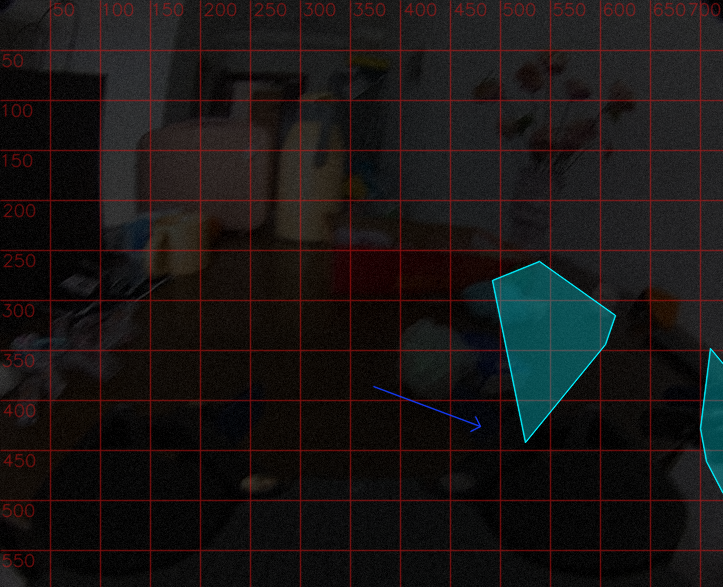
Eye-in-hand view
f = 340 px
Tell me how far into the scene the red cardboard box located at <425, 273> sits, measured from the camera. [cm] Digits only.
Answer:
45.7
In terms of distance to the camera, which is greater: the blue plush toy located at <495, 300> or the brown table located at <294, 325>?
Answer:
blue plush toy
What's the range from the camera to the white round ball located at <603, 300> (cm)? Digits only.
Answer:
47.0
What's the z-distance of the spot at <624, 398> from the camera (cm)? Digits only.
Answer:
28.1
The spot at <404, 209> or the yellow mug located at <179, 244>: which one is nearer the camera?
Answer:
yellow mug located at <179, 244>
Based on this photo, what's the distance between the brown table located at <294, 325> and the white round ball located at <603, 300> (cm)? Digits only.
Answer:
50.3
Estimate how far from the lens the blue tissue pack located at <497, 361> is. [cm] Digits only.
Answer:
28.5
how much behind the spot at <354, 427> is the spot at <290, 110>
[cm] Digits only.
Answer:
398.8
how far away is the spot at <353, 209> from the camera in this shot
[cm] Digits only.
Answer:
283.5
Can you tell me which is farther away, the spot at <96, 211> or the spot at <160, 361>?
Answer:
spot at <96, 211>
